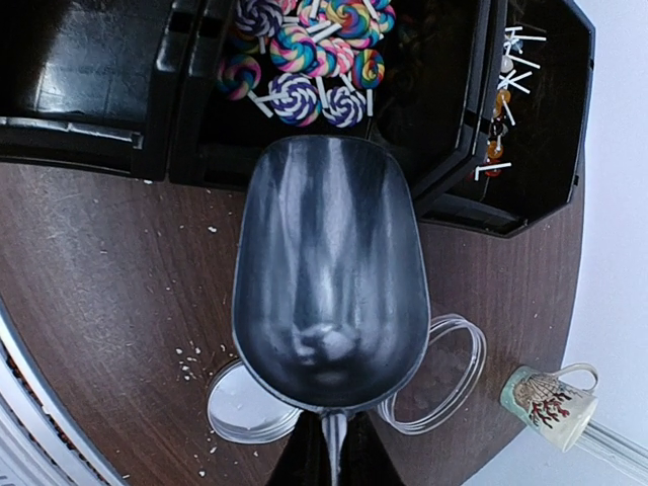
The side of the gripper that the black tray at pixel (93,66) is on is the left.
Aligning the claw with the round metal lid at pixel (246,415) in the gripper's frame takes 2.7 in to the left and 5.5 in down.
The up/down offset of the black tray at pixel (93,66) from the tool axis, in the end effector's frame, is 4.7 in up.
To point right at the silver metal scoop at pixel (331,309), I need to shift 0.0 in to the left and 1.0 in up.
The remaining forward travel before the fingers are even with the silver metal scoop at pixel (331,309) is 1.0 in.
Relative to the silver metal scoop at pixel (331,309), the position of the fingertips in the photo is lower.
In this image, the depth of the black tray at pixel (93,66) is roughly 5.6 in.
